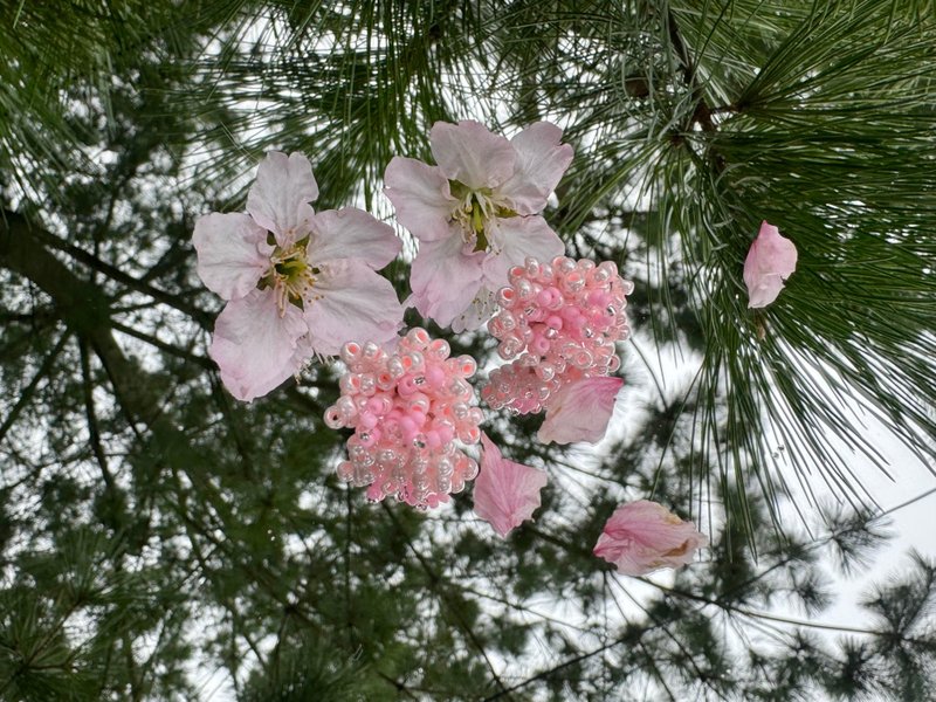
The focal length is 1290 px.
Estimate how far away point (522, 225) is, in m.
0.211
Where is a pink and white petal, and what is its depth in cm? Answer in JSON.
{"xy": [256, 344], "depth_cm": 19.9}
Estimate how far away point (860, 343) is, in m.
0.246
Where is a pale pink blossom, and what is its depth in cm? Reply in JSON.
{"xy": [291, 277], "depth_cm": 20.2}
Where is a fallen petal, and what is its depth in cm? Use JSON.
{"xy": [647, 538], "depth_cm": 22.3}
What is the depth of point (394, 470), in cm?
19.1
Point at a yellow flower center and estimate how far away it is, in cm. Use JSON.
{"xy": [291, 276], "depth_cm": 20.2}
